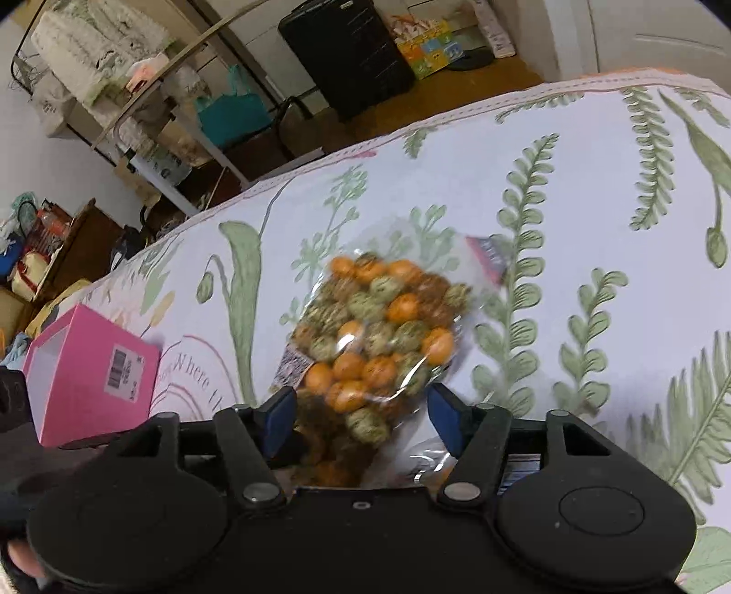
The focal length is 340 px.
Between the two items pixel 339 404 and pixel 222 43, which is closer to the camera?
pixel 339 404

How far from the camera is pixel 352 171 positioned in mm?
292

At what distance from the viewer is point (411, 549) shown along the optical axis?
0.147 ft

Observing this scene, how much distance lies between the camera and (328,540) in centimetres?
4.7

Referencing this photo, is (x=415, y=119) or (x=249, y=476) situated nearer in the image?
(x=249, y=476)

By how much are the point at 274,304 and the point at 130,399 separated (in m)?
0.18

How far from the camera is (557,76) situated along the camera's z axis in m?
0.78

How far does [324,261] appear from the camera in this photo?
24.9cm

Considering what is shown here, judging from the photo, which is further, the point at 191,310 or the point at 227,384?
the point at 191,310

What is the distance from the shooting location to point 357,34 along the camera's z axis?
3.123ft

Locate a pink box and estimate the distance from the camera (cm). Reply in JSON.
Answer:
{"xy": [92, 365], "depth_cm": 23.8}

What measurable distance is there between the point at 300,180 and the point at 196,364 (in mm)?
210

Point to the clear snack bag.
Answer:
(378, 329)

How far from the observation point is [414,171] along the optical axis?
9.87 inches

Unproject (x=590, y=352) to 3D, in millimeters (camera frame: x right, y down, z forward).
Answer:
(108, 17, 134)

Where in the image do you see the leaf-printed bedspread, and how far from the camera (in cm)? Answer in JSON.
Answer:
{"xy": [570, 192], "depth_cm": 17.4}

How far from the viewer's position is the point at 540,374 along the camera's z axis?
0.469 feet

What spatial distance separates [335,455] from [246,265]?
0.22 meters

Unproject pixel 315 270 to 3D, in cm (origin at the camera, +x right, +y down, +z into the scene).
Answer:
(-3.3, -3.4, 24.8)

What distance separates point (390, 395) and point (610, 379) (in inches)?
4.05
